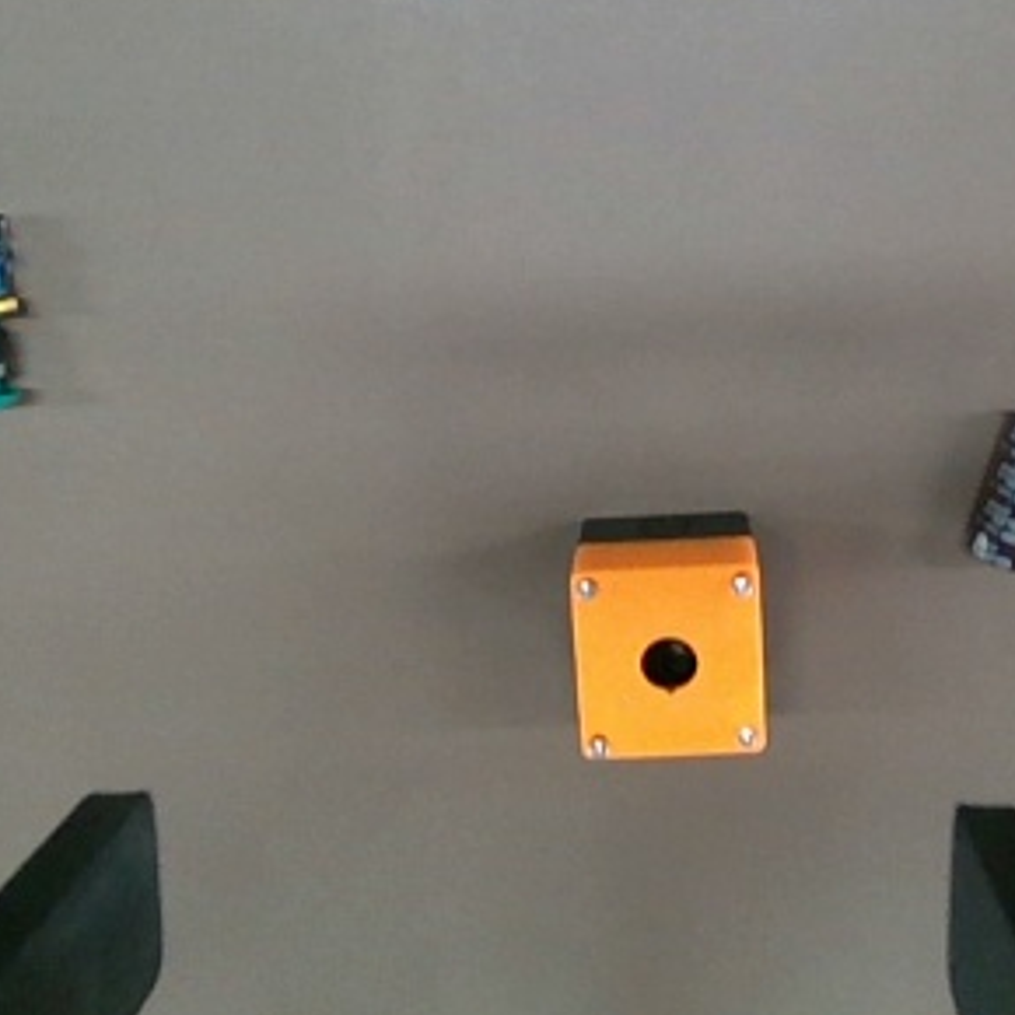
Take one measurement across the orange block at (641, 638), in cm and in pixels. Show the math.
Real size ≈ 7.1 cm
Endpoints: (576, 641), (761, 633)
Size in pixels = √((761 - 576)² + (641 - 633)²) = 185 px
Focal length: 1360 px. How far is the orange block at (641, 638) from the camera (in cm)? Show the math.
Distance = focal length · real size / size in pixels = 1360 · 7.1 / 185 = 52.2 cm
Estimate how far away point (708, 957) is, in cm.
62.0
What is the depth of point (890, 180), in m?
0.541
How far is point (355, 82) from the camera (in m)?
0.533
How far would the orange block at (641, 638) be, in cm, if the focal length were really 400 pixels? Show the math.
Distance = focal length · real size / size in pixels = 400 · 7.1 / 185 = 15.4 cm
